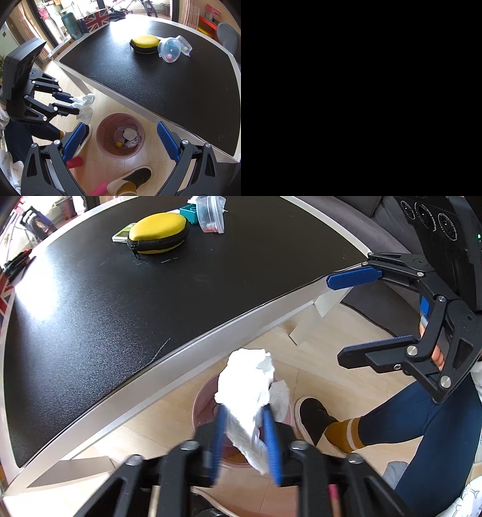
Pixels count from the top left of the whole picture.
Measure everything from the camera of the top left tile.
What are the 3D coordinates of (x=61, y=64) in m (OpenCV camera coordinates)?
(-0.226, -0.127, 0.284)

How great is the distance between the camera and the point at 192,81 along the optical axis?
0.493 feet

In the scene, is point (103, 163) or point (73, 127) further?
point (73, 127)

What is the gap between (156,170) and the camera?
1.335 feet

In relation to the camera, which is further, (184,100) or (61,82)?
(61,82)

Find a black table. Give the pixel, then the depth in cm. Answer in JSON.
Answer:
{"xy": [150, 75], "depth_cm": 17.6}

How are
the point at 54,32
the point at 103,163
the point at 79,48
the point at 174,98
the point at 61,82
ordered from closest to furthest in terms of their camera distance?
the point at 174,98 < the point at 79,48 < the point at 103,163 < the point at 61,82 < the point at 54,32

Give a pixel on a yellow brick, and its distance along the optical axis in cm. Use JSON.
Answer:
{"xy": [118, 144], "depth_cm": 51.5}

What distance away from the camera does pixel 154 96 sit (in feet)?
0.505

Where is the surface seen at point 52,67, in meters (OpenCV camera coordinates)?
(-1.114, -0.485, 1.150)

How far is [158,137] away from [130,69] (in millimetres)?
487

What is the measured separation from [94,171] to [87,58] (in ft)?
2.161

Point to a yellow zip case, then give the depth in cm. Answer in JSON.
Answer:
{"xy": [144, 42], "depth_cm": 18.7}

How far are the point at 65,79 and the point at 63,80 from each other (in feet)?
0.120

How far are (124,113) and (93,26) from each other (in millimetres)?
464

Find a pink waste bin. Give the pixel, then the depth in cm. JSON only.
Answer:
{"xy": [120, 134], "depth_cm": 54.5}

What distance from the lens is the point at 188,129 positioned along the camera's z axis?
11.5cm

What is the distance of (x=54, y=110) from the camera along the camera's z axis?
12.2 cm

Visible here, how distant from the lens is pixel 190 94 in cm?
14.0

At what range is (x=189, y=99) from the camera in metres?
0.137

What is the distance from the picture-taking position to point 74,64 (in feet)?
0.816
